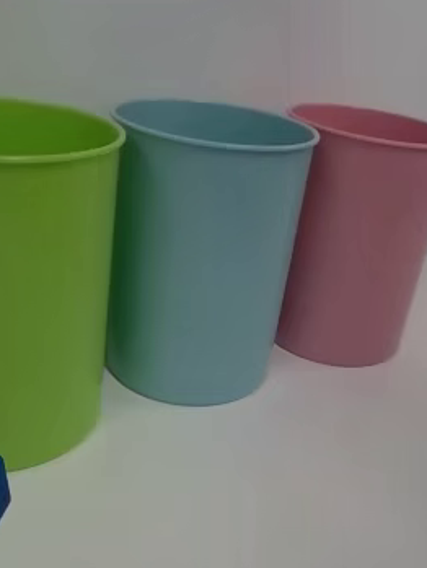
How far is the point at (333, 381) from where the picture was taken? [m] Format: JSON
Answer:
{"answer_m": 0.591}
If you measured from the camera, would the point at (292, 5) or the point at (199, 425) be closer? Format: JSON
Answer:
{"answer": "point at (199, 425)"}
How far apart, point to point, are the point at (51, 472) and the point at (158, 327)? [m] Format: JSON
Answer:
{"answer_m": 0.134}
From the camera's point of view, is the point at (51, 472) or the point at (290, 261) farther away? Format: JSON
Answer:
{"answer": "point at (290, 261)"}
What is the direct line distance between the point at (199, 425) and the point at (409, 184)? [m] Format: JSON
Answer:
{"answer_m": 0.269}
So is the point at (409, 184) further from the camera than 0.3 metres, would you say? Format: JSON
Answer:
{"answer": true}
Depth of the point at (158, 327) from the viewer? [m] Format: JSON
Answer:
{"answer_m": 0.510}
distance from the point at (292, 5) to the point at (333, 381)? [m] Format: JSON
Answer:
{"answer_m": 0.366}
